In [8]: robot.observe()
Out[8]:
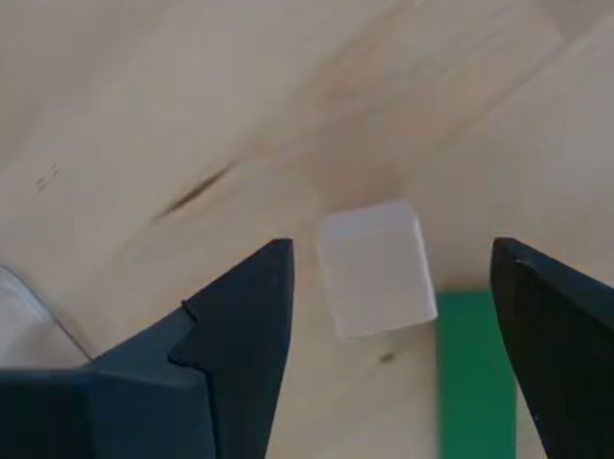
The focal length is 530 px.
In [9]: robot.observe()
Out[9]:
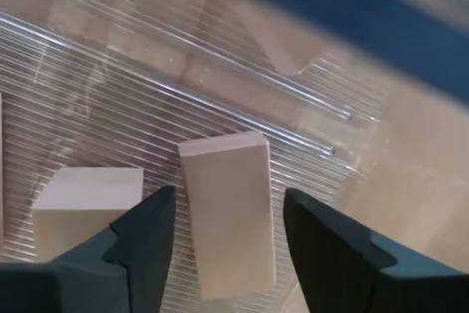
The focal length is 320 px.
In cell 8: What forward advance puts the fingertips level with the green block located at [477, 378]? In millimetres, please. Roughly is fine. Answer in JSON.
{"result_mm": 56}
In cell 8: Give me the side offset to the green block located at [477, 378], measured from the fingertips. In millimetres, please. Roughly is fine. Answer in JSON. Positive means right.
{"right_mm": 40}
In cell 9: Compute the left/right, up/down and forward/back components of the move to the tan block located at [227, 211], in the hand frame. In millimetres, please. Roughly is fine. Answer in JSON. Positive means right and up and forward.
{"right_mm": -2, "up_mm": -2, "forward_mm": -4}
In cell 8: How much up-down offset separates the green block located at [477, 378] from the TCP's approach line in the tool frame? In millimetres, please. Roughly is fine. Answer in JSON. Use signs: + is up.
{"up_mm": -80}
